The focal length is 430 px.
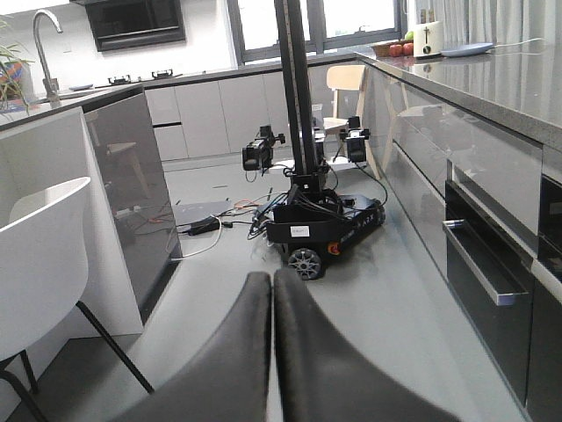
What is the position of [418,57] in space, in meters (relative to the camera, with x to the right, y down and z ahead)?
(0.729, -0.661, 2.150)

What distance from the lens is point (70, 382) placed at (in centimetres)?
155.5

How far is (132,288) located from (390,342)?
99.4 centimetres

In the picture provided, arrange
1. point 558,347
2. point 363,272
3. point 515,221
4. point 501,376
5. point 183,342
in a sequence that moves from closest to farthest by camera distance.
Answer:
point 558,347, point 515,221, point 501,376, point 183,342, point 363,272

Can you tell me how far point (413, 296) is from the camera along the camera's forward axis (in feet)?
5.679

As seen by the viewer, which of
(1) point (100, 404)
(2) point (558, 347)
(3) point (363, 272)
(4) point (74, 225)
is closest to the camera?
(2) point (558, 347)

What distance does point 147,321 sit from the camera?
6.081 feet

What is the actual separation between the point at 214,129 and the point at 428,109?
9.297ft

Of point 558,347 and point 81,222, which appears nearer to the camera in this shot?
point 558,347

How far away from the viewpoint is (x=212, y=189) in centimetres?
350.3

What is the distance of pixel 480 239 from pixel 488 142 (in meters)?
0.303

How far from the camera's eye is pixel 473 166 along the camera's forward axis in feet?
3.713

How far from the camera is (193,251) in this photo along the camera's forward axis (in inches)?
96.34

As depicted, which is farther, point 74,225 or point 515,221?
point 74,225

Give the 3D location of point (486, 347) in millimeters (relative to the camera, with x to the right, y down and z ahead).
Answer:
(642, 462, 1303)

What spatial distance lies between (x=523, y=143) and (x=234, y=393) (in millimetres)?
917

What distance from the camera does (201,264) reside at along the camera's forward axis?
2.278m

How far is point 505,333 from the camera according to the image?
110.7cm

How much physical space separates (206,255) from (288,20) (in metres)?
1.257

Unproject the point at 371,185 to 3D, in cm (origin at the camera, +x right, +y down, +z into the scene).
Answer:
(71.9, -5.0, 309.7)

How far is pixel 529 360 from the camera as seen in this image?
0.984 metres

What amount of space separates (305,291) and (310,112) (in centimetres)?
202.7

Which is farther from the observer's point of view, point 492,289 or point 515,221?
point 492,289
